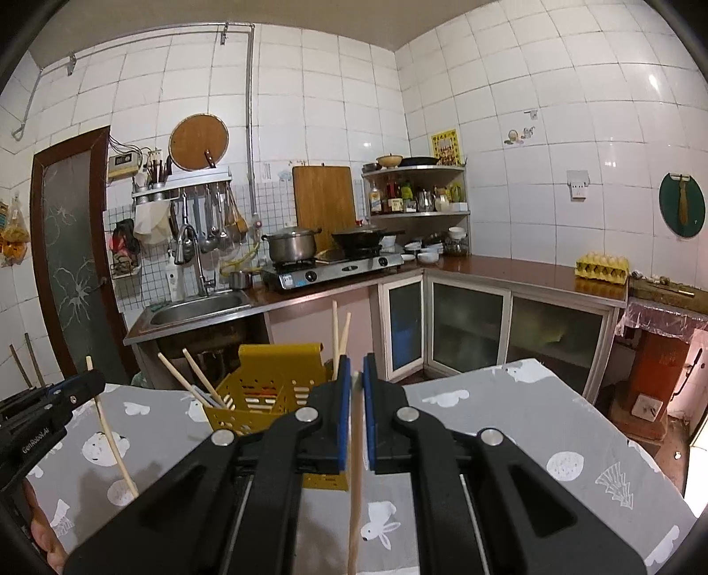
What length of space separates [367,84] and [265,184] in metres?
1.248

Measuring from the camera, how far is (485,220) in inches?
66.61

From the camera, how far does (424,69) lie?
1.673 m

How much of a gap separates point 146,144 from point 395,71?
2.125m

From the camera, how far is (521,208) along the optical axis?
1.436 meters

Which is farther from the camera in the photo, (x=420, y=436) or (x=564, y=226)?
(x=564, y=226)

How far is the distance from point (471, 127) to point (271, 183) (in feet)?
4.697

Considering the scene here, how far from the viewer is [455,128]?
5.457ft

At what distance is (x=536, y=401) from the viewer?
0.353m

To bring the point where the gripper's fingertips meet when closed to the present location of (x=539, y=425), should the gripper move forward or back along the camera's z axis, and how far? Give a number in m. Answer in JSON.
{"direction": "forward", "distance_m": 0.173}

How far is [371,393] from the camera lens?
92mm

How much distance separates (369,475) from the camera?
28.4 cm

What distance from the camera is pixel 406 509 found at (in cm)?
22.6

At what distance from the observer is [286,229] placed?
1.327 meters

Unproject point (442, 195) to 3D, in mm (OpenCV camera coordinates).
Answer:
(608, -659, 1745)

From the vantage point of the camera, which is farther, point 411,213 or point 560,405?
point 411,213

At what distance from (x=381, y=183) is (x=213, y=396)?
1892mm

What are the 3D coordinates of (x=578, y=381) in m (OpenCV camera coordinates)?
(0.983, 0.400, 0.851)

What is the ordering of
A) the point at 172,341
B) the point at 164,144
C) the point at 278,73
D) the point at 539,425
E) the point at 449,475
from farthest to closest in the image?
the point at 278,73 → the point at 164,144 → the point at 172,341 → the point at 539,425 → the point at 449,475

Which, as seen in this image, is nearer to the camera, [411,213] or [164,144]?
[164,144]

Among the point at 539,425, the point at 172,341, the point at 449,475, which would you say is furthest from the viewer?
the point at 172,341

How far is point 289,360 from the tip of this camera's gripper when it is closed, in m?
0.201

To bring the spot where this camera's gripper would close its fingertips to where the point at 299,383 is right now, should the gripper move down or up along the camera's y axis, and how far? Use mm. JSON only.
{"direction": "down", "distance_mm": 77}

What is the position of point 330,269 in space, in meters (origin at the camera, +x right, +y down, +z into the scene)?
(-0.117, -0.100, 1.285)

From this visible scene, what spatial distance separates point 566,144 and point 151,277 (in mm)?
2507

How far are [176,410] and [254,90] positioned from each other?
181.6 centimetres

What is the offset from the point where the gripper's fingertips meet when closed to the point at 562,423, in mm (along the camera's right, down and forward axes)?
(314, 166, 158)
